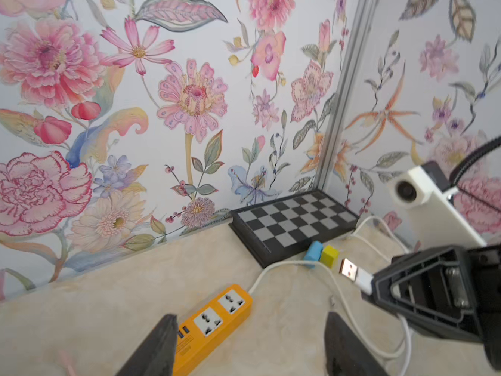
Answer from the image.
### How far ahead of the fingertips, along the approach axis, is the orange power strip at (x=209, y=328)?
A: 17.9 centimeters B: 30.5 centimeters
A: 17.9 centimeters

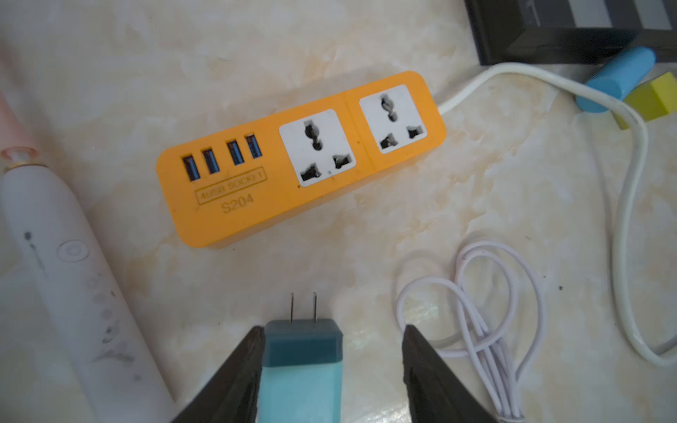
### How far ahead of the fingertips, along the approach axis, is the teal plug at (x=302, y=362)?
0.6 centimeters.

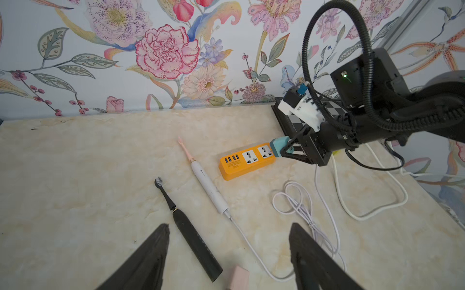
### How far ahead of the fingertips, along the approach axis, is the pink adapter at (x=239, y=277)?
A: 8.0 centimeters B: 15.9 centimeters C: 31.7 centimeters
A: 8.0 centimeters

